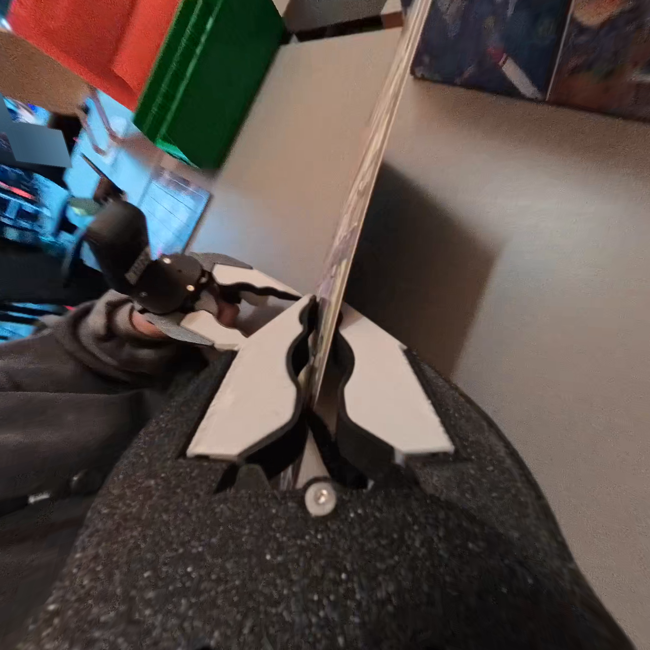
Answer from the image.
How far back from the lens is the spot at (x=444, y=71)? 0.27 meters.
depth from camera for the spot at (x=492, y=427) 0.07 meters.
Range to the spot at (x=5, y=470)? 0.32 meters.
